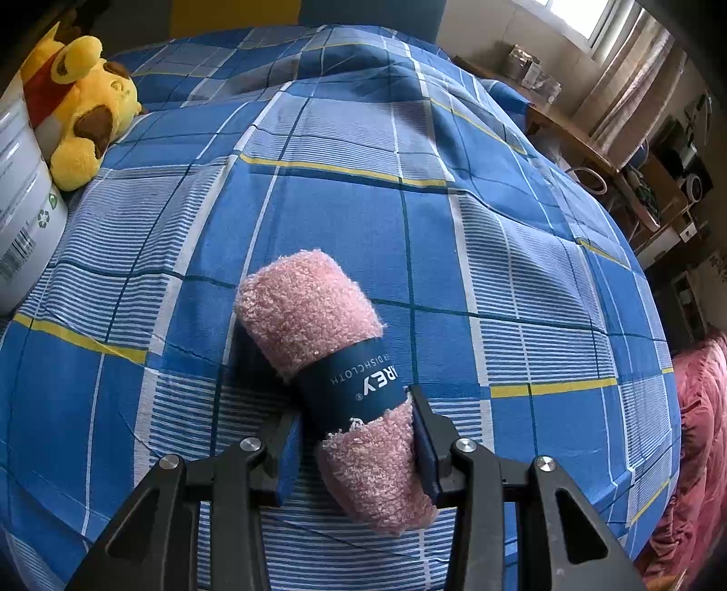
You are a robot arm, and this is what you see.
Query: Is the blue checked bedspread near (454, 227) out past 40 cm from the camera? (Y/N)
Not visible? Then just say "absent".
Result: N
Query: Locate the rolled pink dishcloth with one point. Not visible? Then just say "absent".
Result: (309, 318)
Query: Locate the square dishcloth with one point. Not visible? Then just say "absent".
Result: absent
